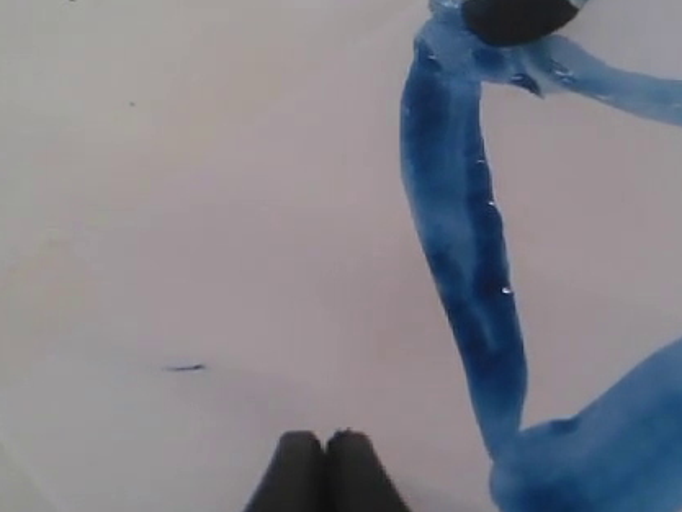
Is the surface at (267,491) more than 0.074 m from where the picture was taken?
Yes.
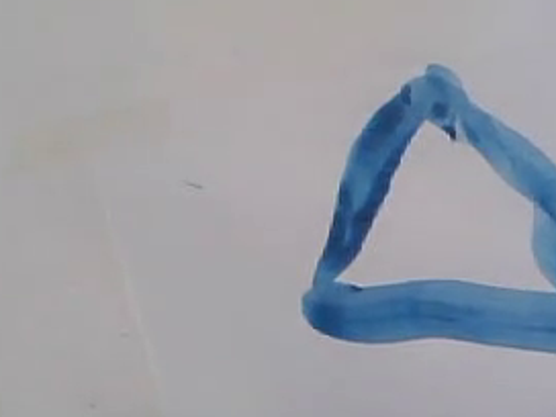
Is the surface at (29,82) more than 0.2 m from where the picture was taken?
Yes.
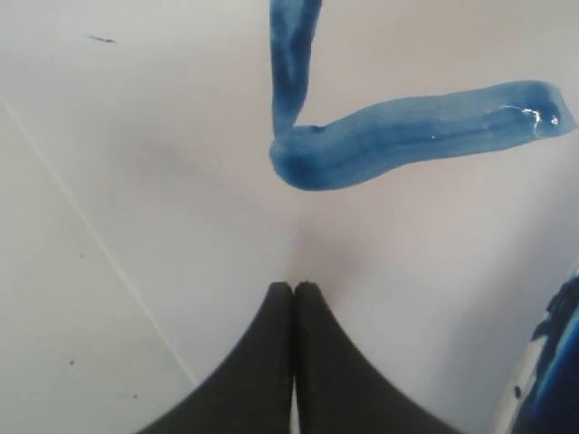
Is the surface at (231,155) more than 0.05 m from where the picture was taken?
Yes.
